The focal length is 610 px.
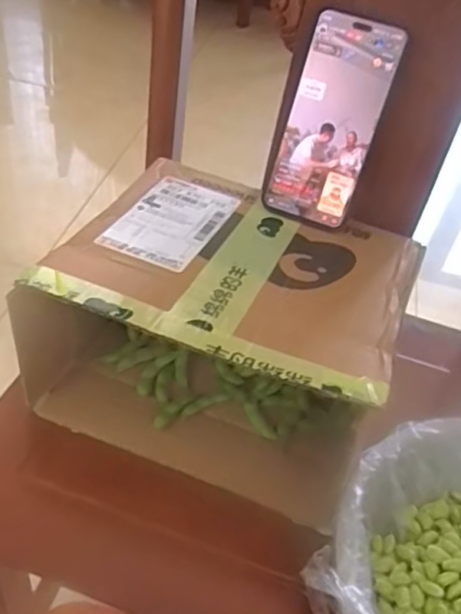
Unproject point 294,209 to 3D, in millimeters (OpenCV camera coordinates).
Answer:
(54, -82, 523)

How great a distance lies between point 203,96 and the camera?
5.747 ft

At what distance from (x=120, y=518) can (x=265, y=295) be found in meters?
0.203

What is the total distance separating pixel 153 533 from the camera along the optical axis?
18.08 inches

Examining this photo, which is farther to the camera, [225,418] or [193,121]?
[193,121]

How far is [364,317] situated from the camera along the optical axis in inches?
17.13

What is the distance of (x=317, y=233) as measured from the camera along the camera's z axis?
0.516 metres

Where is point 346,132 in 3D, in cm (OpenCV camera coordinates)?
(9.1, -13.8, 49.0)

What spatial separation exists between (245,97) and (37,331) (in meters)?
1.422

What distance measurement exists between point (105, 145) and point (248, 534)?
1604 mm

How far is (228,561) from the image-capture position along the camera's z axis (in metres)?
0.454

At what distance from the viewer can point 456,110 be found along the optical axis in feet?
1.580

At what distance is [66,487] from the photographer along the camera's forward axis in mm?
457

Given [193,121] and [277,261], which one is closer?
[277,261]

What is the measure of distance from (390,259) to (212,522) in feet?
0.827

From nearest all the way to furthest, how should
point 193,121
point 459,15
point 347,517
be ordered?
point 347,517 → point 459,15 → point 193,121

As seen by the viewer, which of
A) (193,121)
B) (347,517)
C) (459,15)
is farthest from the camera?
(193,121)

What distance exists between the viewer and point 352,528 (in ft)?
1.280

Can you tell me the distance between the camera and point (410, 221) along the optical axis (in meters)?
0.533

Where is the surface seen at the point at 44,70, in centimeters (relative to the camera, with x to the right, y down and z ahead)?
(-56.7, -71.9, 188.4)

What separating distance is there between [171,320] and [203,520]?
0.560 feet

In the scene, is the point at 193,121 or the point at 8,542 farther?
the point at 193,121

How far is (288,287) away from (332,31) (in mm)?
198
